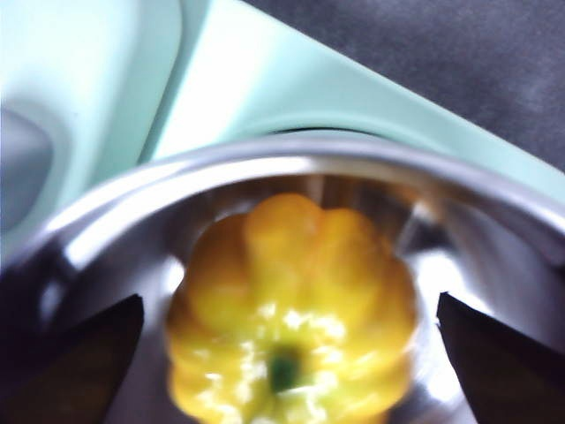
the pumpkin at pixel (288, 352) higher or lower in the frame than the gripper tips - lower
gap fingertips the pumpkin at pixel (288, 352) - 1.5 cm
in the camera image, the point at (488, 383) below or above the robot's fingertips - below
